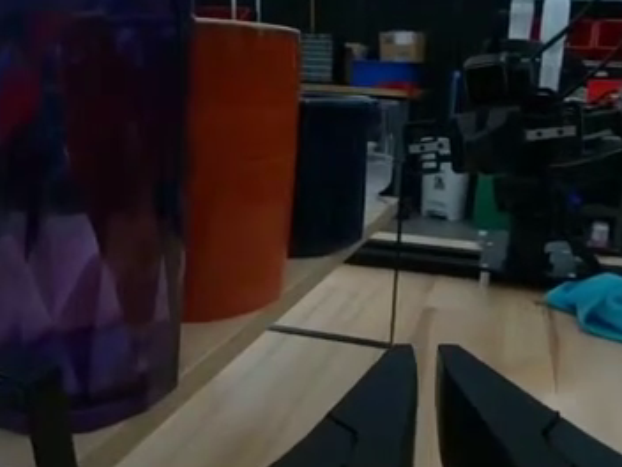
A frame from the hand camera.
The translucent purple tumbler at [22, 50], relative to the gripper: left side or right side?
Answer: left
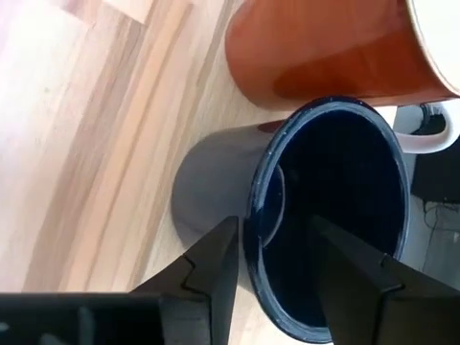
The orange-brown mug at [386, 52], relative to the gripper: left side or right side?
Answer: right
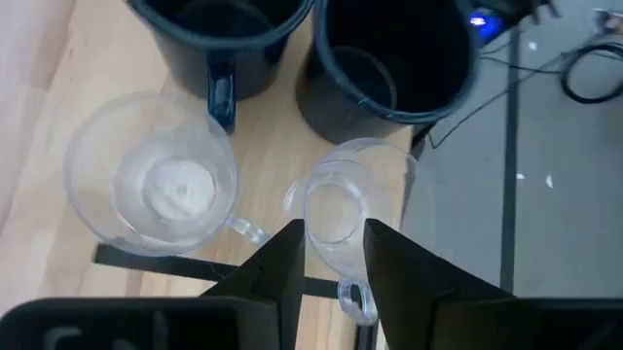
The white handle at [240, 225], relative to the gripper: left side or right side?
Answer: left
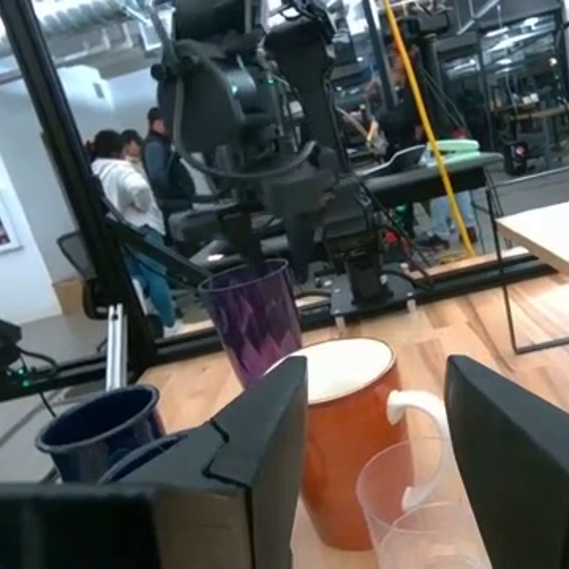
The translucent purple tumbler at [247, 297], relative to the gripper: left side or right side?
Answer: left
